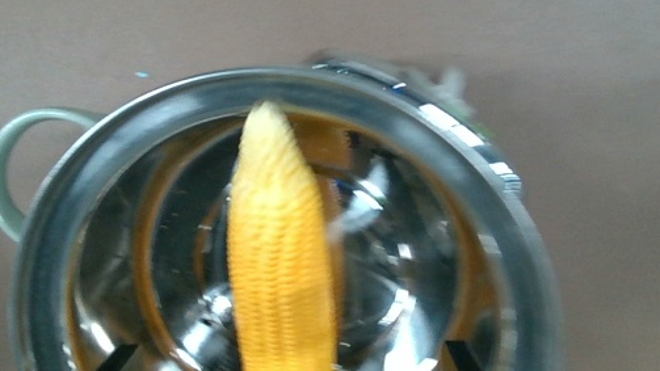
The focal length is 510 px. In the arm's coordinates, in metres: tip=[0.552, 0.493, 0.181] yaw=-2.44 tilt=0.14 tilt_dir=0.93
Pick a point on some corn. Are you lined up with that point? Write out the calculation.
Corn: at (278, 249)
Spot straight below the gripper: (329, 263)
Gap right in the image ≈ -0.021 m
Gap up in the image ≈ 0.011 m
Image right, in the arm's axes = (cos(yaw), sin(yaw)) = (cos(-2.44), sin(-2.44)) = (-0.764, -0.645)
Image up, in the arm's axes = (-sin(yaw), cos(yaw)) = (0.645, -0.764)
Move = gap right * image right + gap up * image up = -0.021 * (-0.764, -0.645) + 0.011 * (0.645, -0.764) = (0.023, 0.005) m
Goal = tip + move = (0.552, 0.493) + (0.023, 0.005) = (0.575, 0.498) m
Length of the move = sqrt(0.023^2 + 0.005^2) = 0.024 m
Lined up (within 0.02 m)? 0.024 >= 0.02, so no
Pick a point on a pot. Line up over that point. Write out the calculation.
Pot: at (121, 235)
Spot straight below the gripper: (329, 263)
Gap right in the image ≈ -0.107 m
Gap up in the image ≈ 0.012 m
Image right, in the arm's axes = (cos(yaw), sin(yaw)) = (cos(-2.44), sin(-2.44)) = (-0.764, -0.645)
Image up, in the arm's axes = (-sin(yaw), cos(yaw)) = (0.645, -0.764)
Move = gap right * image right + gap up * image up = -0.107 * (-0.764, -0.645) + 0.012 * (0.645, -0.764) = (0.089, 0.060) m
Goal = tip + move = (0.552, 0.493) + (0.089, 0.060) = (0.641, 0.553) m
Length of the move = sqrt(0.089^2 + 0.060^2) = 0.107 m
Already lined up (within 0.02 m)? 0.107 >= 0.02, so no
